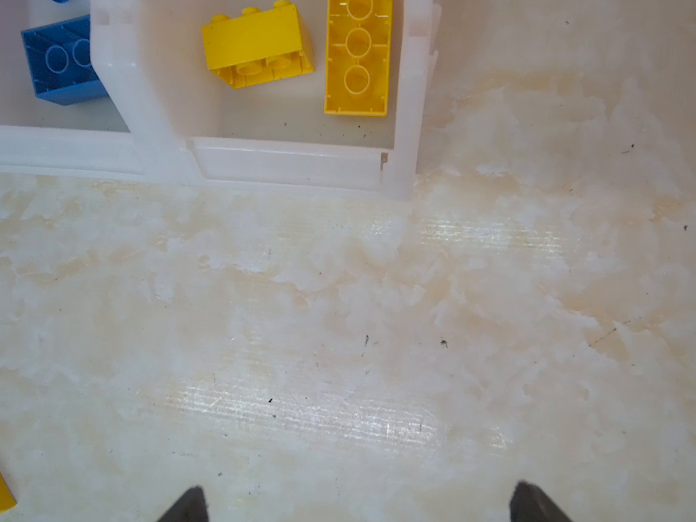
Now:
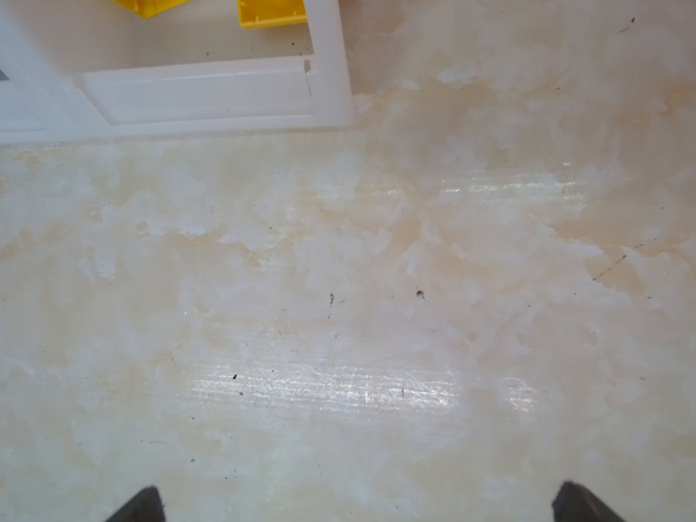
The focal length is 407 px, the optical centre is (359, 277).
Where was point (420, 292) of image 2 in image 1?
[444, 342]
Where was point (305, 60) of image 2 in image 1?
[384, 152]
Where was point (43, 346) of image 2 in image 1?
[91, 356]
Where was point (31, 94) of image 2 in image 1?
[147, 148]
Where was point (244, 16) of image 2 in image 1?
[328, 106]
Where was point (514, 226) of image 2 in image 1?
[527, 295]
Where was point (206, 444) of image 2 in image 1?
[235, 460]
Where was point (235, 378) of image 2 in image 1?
[270, 401]
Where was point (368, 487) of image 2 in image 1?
[381, 511]
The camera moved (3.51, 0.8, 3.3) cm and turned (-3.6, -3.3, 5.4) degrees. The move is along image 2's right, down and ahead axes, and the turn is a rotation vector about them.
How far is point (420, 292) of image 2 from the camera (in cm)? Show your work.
In image 1: (444, 342)
Lens distortion: small
With the camera's turn undone = (444, 342) rotated by (3.6, 3.3, -5.4) degrees = (473, 307)
Shift in x = 473 − 420 = 53 px
Pixels from centre = 473 − 359 = 114 px
Depth = (focal length × move right − pixels from centre × move ahead) ÷ shift = (407 × 3.51 − 114 × 3.3) ÷ 53 = (1428.57 − 376.2) ÷ 53 = 1052.37 ÷ 53 = 19.9 cm
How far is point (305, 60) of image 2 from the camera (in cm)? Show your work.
In image 1: (384, 152)
Lens distortion: small, but non-square pixels can throw off triangulation
Estimated depth ≈ 14.8 cm
